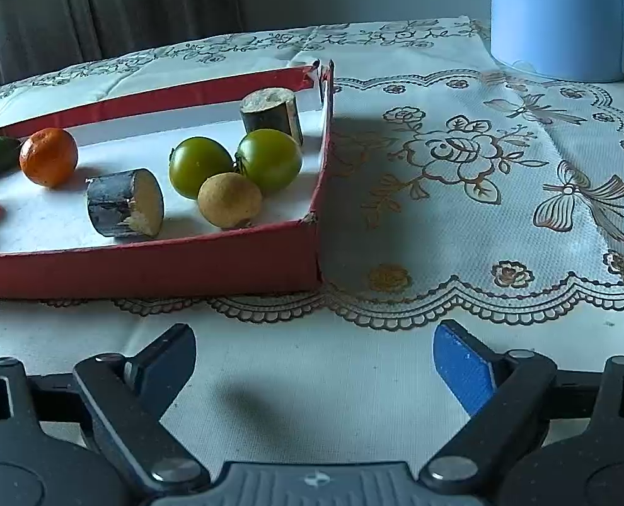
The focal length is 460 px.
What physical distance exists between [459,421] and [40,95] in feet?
2.02

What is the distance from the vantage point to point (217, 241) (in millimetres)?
174

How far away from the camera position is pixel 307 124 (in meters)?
0.31

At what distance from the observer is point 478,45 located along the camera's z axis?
43.6cm

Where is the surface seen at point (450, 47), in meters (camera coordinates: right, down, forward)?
(0.144, -0.210, 0.438)

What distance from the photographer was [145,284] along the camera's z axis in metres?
0.19

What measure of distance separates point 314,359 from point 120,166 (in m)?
0.21

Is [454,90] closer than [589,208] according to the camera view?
No

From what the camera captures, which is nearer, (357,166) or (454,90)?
(357,166)

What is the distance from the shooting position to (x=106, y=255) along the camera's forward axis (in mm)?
178

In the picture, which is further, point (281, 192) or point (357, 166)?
point (357, 166)

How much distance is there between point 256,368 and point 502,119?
23.7 cm

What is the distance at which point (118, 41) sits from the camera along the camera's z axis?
948mm

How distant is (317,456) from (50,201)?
0.814ft

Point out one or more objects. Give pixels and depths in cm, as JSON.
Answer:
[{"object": "worktop", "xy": [509, 191], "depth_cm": 23.0}, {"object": "tray", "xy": [156, 269], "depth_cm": 18.4}]

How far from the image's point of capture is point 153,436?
0.221ft

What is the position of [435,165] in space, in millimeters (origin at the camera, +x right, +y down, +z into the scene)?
(70, -49, 259)

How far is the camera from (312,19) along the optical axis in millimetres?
1161
